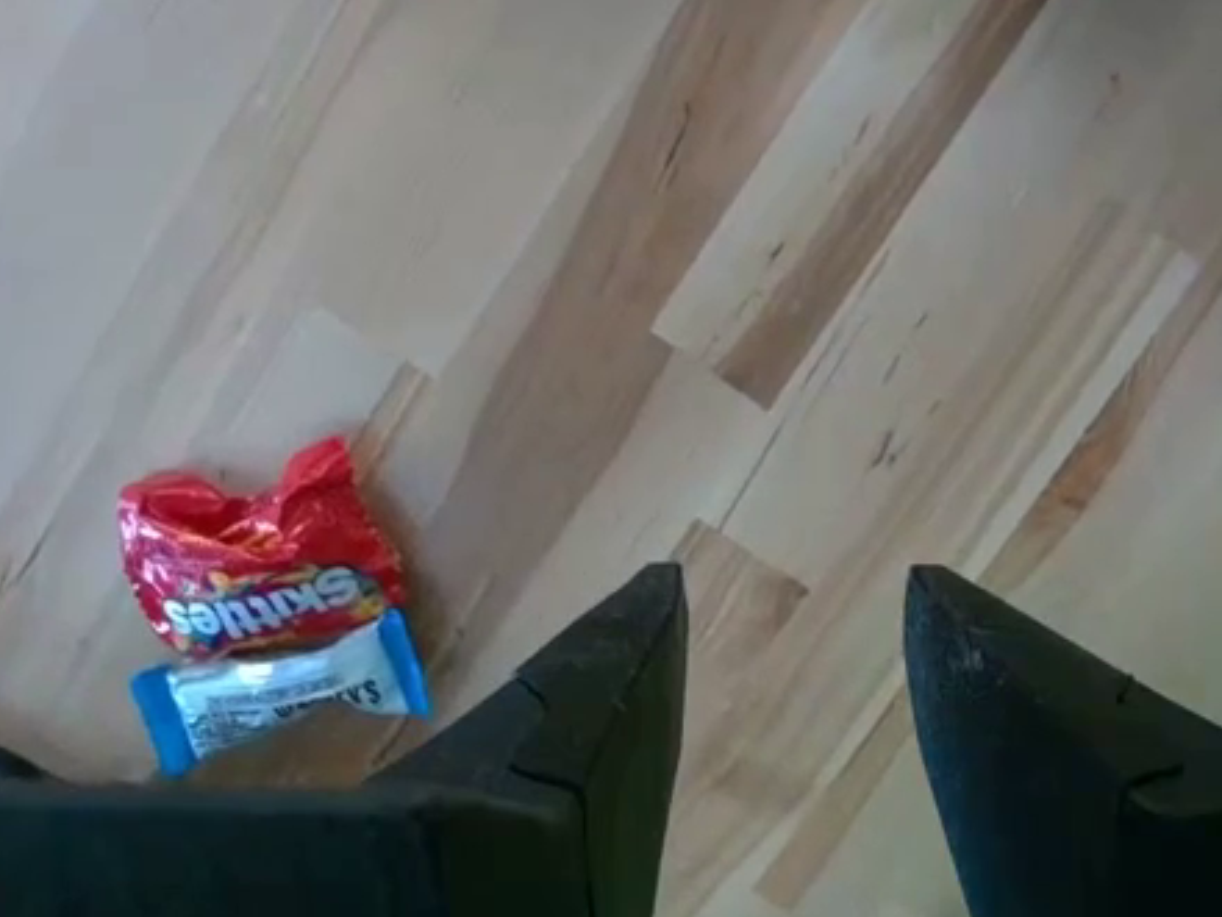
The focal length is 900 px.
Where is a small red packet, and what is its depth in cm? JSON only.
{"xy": [262, 571], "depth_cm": 25.2}
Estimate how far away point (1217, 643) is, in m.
0.30
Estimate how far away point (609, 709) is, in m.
0.07
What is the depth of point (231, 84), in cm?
25.5
